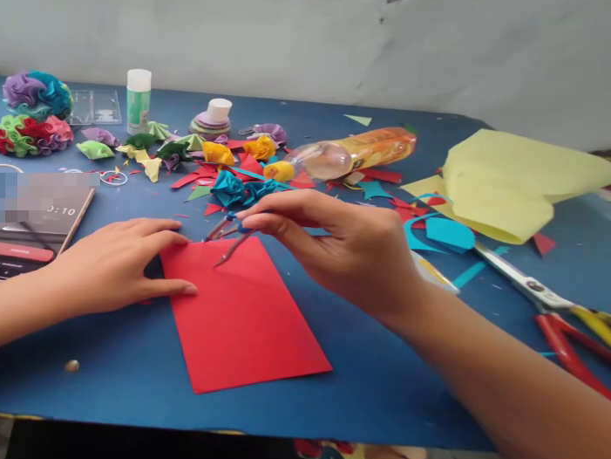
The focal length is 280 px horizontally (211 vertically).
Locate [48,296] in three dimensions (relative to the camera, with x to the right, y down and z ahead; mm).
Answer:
(-144, 59, 126)

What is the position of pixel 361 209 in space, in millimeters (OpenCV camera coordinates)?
(26, -15, 184)

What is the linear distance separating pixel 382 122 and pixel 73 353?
65.2 cm

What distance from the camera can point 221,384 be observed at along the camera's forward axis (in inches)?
8.07

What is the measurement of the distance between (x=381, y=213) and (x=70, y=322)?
238mm

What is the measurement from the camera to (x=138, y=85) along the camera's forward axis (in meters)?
0.267

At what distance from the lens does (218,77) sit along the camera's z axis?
1.578 feet

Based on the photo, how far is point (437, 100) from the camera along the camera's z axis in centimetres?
68.6

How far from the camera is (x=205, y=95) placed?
524 mm

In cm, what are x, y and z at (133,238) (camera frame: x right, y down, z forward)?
(-12.2, 1.3, 18.9)

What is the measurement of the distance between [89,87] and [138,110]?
0.203m

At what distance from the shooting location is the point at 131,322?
0.198 metres

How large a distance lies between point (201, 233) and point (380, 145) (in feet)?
0.863

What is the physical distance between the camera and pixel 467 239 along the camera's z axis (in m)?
0.414

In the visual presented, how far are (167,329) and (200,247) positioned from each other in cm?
10.2

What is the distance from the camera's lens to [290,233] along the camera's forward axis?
0.191m

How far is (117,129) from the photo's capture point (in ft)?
1.078

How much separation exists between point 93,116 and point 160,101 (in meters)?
0.200
